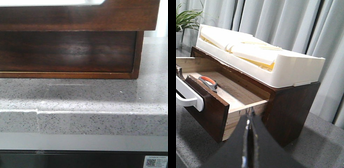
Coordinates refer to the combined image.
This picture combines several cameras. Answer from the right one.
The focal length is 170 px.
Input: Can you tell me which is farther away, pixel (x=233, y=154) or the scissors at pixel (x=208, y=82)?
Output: scissors at pixel (x=208, y=82)
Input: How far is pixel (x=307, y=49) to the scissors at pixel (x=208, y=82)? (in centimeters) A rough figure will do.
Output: 55
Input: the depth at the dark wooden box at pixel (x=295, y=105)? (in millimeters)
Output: 473
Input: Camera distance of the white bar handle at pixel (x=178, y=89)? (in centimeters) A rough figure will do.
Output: 36
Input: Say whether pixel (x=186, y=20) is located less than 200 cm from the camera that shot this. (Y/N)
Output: Y
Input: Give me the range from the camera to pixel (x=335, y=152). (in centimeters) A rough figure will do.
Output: 61
